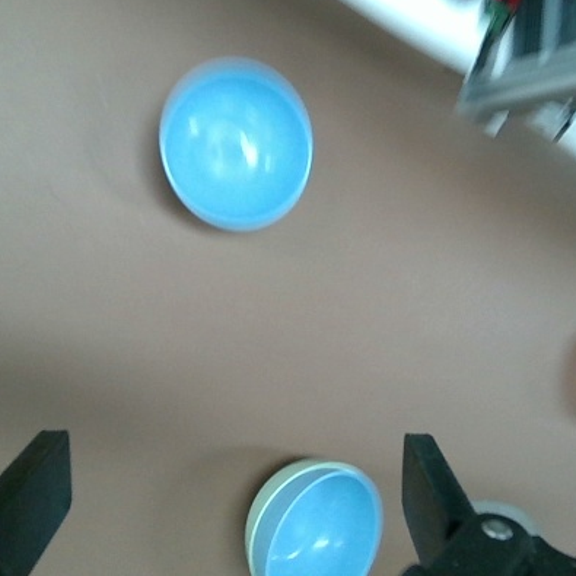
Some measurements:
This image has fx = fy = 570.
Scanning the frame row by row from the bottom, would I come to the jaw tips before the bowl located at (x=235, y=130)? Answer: Yes.
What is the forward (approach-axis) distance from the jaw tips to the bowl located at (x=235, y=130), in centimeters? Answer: Around 38 centimeters to go.
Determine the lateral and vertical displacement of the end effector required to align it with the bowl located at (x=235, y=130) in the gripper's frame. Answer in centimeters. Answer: Go 3 centimeters left and 13 centimeters up.
